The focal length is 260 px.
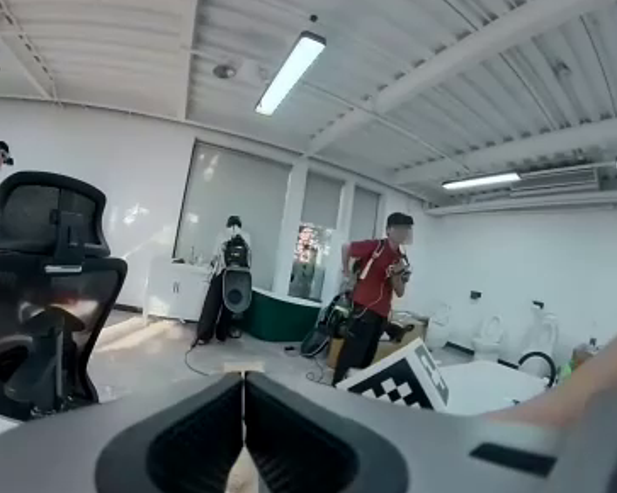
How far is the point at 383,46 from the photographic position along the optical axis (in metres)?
1.867

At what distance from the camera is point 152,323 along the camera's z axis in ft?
8.683

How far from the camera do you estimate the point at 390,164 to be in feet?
13.935

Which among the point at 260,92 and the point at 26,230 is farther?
the point at 260,92

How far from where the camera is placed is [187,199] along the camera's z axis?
10.705ft

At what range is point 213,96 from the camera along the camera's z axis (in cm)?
273.5

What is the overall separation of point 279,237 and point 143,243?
202.3 centimetres

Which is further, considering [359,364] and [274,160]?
[274,160]

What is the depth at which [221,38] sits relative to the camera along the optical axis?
180.9cm

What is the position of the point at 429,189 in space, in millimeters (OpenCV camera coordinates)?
(2341, -1076, 4881)

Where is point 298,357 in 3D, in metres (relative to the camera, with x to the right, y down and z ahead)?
(-0.081, 1.259, 2.786)

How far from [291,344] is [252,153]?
2.780 m

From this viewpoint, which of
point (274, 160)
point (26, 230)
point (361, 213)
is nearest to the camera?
point (26, 230)

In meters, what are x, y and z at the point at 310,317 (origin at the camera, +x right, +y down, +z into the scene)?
(0.040, 0.937, 3.382)

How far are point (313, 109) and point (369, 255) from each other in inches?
78.55

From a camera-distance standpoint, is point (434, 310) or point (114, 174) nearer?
point (114, 174)

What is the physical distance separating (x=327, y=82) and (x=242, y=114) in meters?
1.321

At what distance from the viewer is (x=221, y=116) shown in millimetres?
3199

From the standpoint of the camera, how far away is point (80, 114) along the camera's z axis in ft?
7.687

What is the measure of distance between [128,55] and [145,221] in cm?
202.7

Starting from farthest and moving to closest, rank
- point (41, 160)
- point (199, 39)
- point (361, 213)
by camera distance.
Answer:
point (361, 213)
point (41, 160)
point (199, 39)

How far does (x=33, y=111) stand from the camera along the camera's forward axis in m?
1.955

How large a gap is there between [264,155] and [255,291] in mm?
2071
